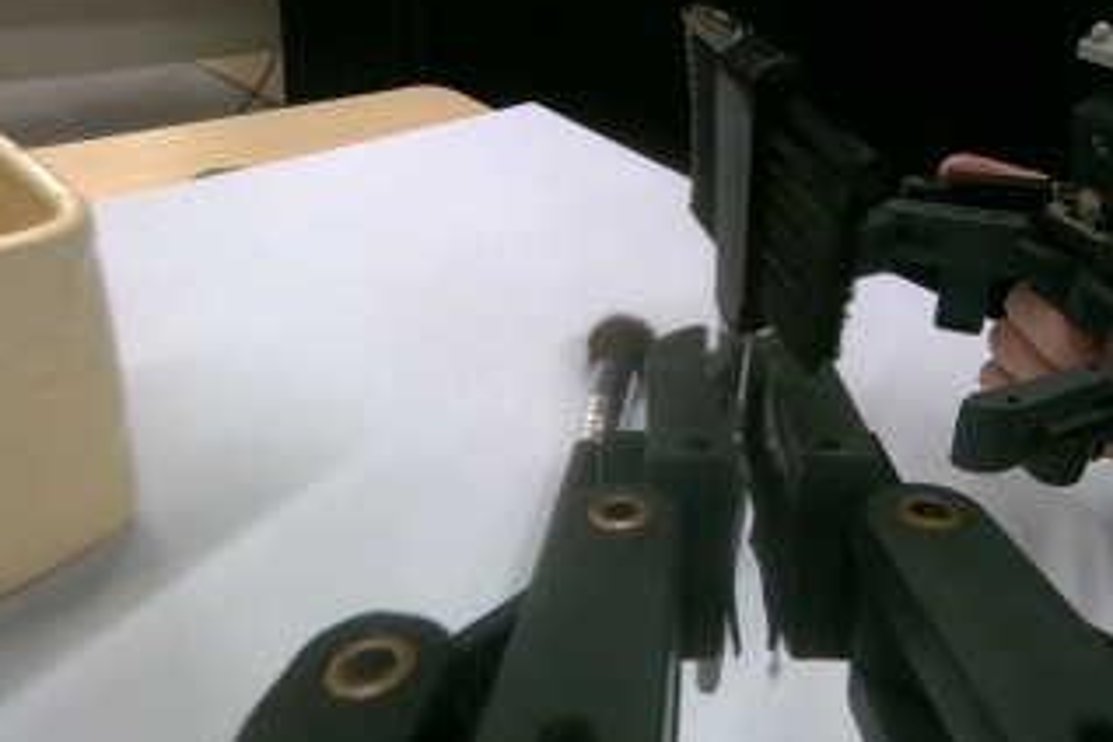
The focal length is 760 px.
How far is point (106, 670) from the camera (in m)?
0.199
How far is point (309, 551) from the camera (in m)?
0.242
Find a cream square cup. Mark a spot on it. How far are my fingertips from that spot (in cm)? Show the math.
Where the fingertips would meet: pixel (724, 393), depth ≈ 11.4 cm
Cream square cup: pixel (26, 484), depth ≈ 18.8 cm
Forward = object depth − fingertip depth = 18.8 − 11.4 = 7.4 cm
Right of the fingertips ≈ -16.8 cm
Down from the fingertips ≈ 2.8 cm
Total distance = √(forward² + right² + down²) = √(7.4² + (-16.8)² + 2.8²) = 18.6 cm
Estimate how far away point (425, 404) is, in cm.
31.0
